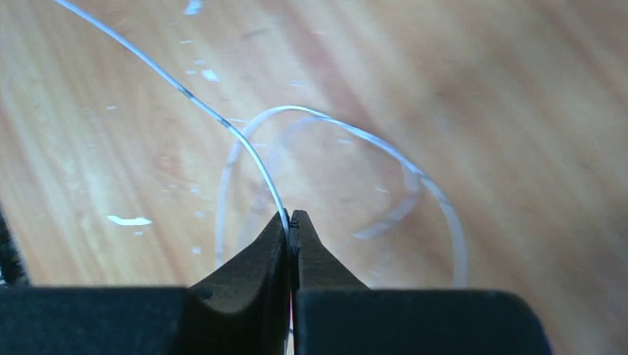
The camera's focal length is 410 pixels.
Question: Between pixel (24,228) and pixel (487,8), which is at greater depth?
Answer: Pixel (24,228)

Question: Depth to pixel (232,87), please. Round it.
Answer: About 22 cm

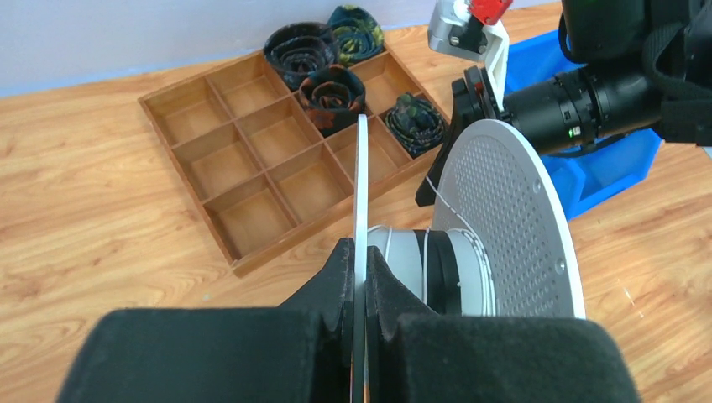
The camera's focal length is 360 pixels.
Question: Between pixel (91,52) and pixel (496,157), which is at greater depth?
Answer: Pixel (91,52)

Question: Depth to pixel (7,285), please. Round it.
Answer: About 40 cm

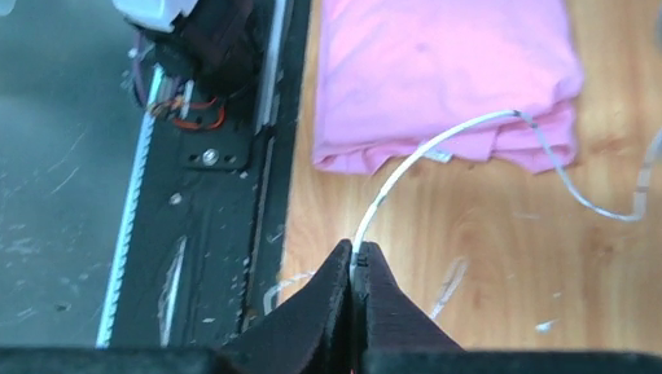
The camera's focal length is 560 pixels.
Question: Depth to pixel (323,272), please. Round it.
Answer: About 12 cm

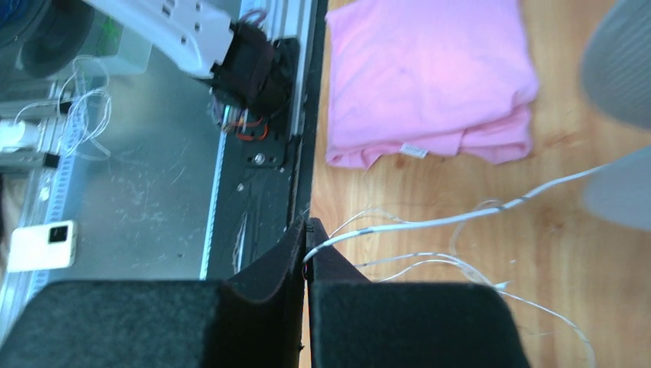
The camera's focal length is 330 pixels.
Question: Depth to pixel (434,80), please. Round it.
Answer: About 39 cm

